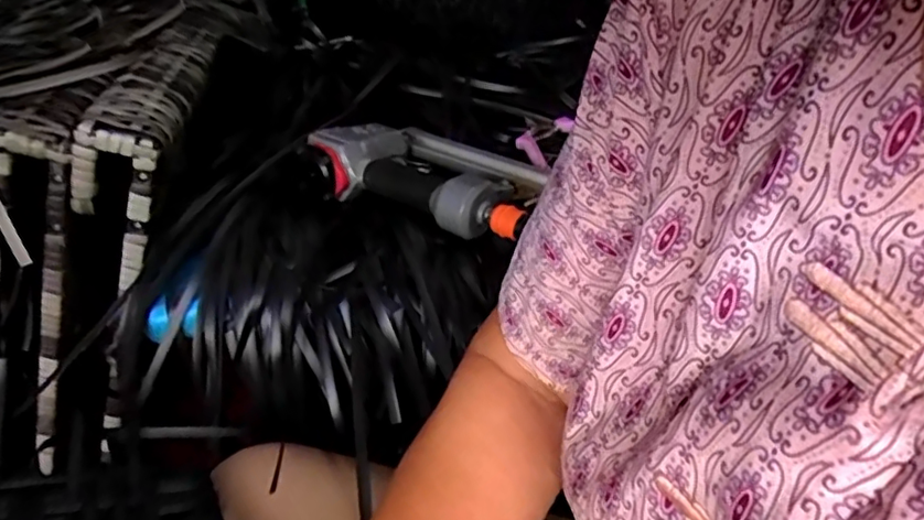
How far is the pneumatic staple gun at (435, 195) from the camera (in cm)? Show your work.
Edges: (307, 145), (526, 212)
Physical size ≈ 22.1 cm
Size in pixels = sqrt((526 - 307)^2 + (212 - 145)^2) = 229 px
Focal length ≈ 640 px
Distance from the camera = focal length * physical size / size in pixels = 640 * 22.1 / 229 = 61.8 cm
